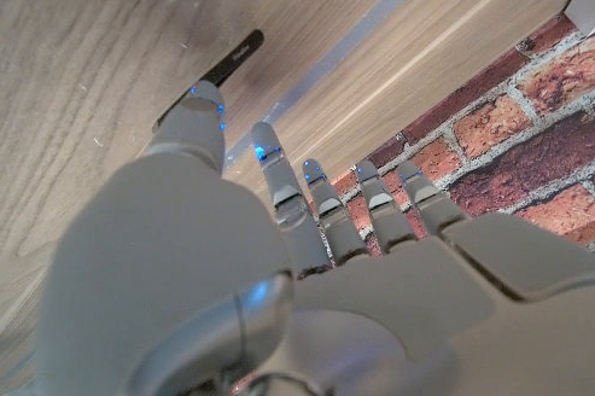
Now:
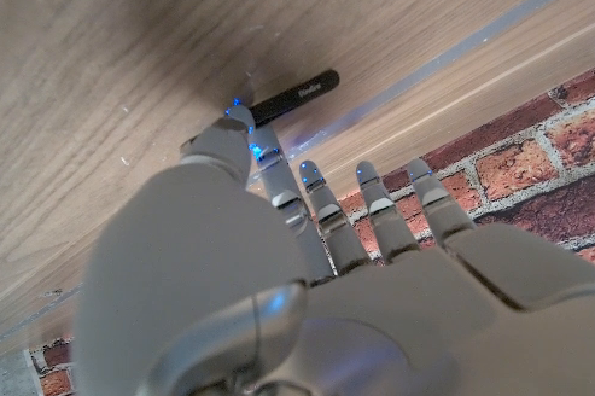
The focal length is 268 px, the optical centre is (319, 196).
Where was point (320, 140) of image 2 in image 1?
[281, 113]
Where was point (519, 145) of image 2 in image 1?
[492, 102]
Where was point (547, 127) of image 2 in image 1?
[517, 80]
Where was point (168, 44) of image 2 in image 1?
[102, 21]
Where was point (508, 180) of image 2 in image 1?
[485, 137]
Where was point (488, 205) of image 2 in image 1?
[468, 164]
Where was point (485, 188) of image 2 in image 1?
[464, 149]
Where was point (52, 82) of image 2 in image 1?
[15, 64]
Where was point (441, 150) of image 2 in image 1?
[420, 120]
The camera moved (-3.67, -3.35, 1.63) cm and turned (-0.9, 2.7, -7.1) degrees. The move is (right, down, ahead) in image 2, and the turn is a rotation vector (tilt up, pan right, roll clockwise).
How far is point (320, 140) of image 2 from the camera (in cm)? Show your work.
In image 1: (281, 113)
Lens distortion: small, but non-square pixels can throw off triangulation
Estimated depth ≈ 21.6 cm
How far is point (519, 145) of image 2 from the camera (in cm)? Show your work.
In image 1: (492, 102)
Lens distortion: small, but non-square pixels can throw off triangulation
Estimated depth ≈ 36.8 cm
